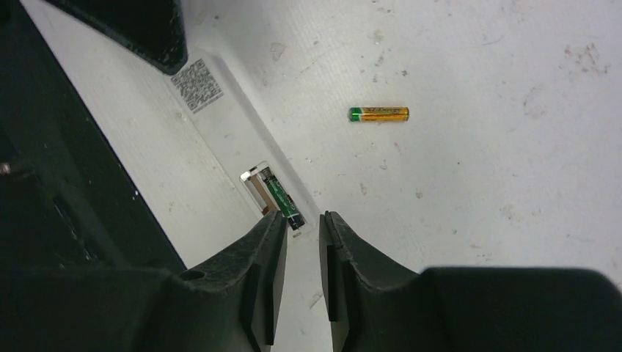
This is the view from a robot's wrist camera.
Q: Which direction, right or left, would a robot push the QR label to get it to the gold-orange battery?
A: Right.
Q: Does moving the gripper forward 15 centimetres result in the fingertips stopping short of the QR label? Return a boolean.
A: False
